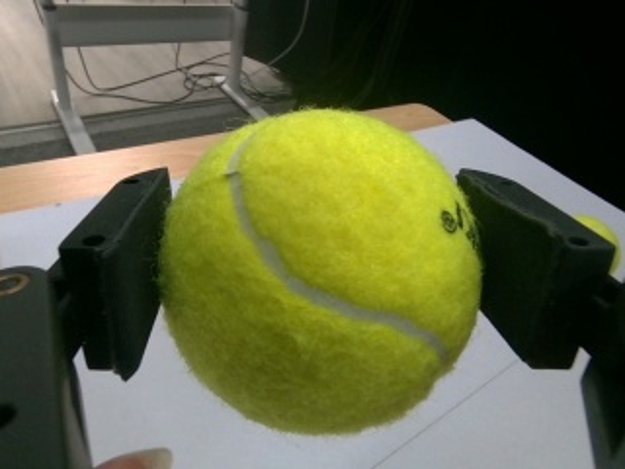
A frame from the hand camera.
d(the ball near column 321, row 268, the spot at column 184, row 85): 230 cm
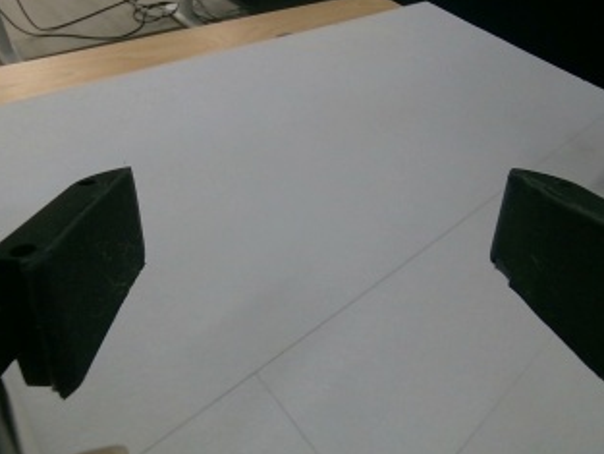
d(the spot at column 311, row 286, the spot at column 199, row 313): 7 cm
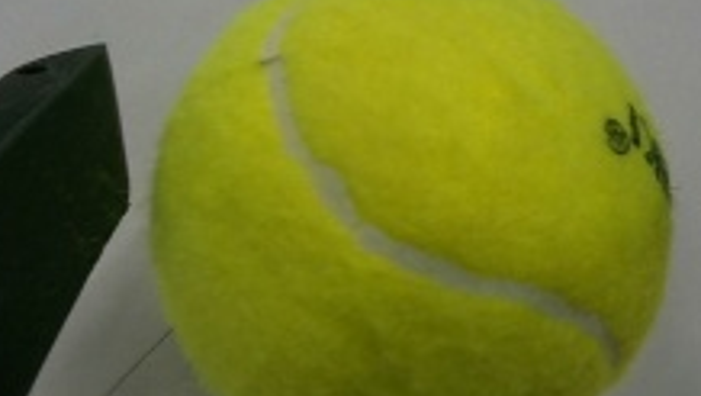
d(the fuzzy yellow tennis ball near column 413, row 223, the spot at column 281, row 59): 2 cm
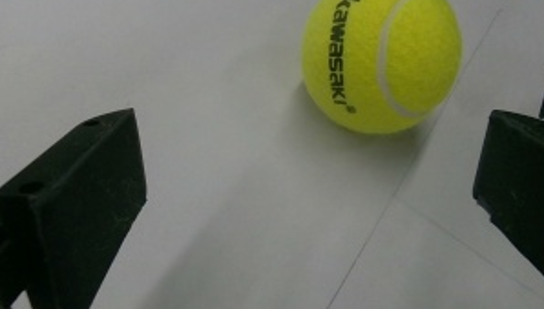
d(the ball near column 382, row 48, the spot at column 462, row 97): 10 cm
